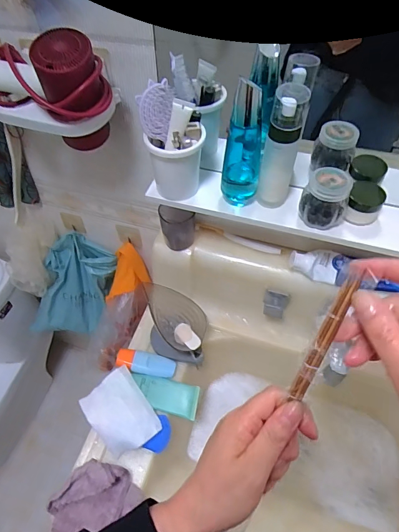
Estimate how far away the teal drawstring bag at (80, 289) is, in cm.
98.3
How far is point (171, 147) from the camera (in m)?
0.505
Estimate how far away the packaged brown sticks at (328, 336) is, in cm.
27.6
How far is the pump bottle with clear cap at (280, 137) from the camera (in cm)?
50.1
